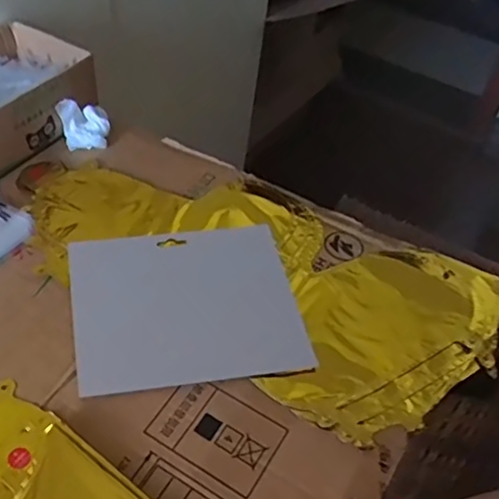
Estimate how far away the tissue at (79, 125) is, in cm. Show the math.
Endpoints: (61, 125), (110, 125)
Real span ≈ 5.3 cm
Span in the image = 110 − 61 = 49 px
Focal length ≈ 600 px
Distance = focal length × real span ÷ span in the image = 600 × 5.3 ÷ 49 = 64.9 cm
